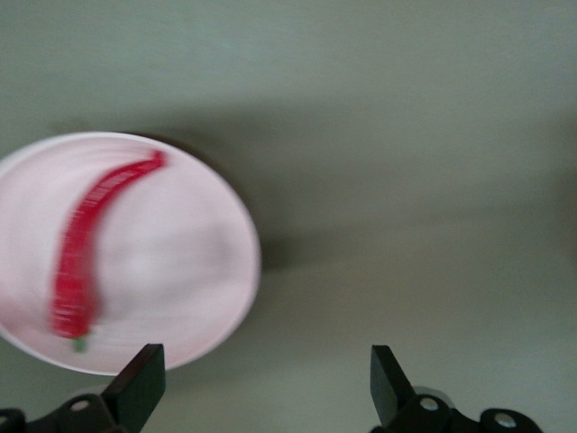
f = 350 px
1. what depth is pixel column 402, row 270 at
around 0.340 metres
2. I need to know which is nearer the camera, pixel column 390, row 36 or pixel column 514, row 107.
pixel column 390, row 36
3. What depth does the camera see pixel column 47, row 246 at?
around 0.261 metres
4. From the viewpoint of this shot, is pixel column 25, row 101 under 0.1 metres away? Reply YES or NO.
NO
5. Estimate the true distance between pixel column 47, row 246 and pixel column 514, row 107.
around 0.401 metres
